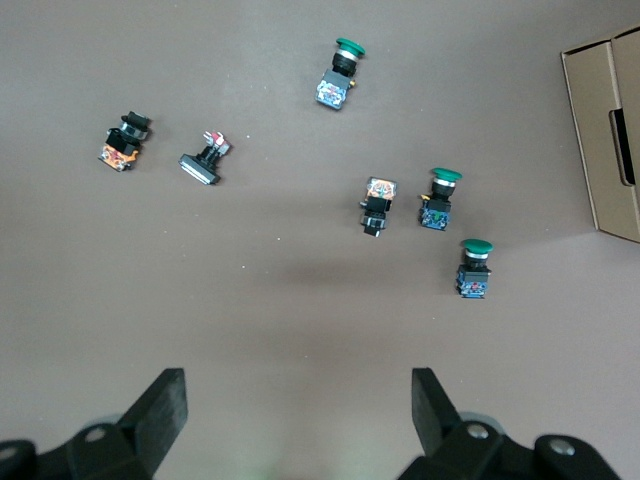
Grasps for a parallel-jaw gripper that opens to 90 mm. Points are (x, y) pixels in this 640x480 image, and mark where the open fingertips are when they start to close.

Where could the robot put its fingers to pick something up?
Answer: [[452, 264], [492, 269]]

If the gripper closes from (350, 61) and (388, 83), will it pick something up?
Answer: No

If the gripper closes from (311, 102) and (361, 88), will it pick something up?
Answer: Yes

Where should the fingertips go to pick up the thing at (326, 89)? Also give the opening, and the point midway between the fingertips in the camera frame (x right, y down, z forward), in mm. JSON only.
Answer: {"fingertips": [[319, 67], [362, 86]], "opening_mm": 59, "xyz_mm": [23, -209, 487]}

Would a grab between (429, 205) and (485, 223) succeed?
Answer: No

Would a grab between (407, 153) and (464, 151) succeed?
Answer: No

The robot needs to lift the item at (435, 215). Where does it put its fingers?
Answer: [[414, 193], [455, 201]]

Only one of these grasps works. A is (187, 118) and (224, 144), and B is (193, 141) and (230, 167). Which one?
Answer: B

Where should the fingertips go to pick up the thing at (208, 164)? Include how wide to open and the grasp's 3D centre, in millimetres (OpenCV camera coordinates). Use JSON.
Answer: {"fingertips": [[205, 125], [218, 190]], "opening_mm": 86, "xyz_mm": [-148, -112, 518]}

